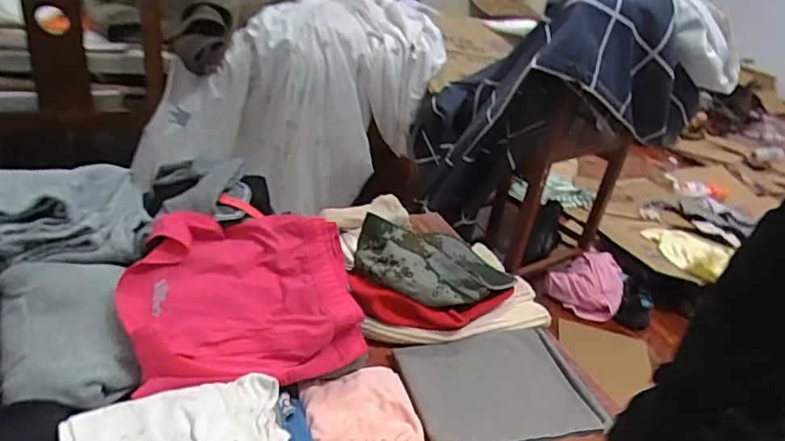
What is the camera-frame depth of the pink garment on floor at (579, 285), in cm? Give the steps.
Edges: (545, 285), (623, 285)
Physical size across the line of sight: about 20.0 cm
Size in the image = 623 - 545 = 78 px
Focal length: about 550 px
Distance = focal length * physical size / size in the image = 550 * 20.0 / 78 = 141.0 cm
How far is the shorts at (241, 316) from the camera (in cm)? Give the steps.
Edges: (115, 308), (361, 308)
Physical size across the line of sight: about 28.2 cm
Size in the image = 361 - 115 = 246 px
Distance = focal length * physical size / size in the image = 550 * 28.2 / 246 = 63.0 cm
